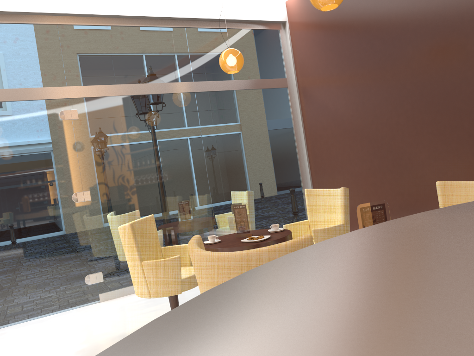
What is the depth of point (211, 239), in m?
3.884
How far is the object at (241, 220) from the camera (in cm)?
397.4
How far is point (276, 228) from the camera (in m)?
4.002
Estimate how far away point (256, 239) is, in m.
3.697
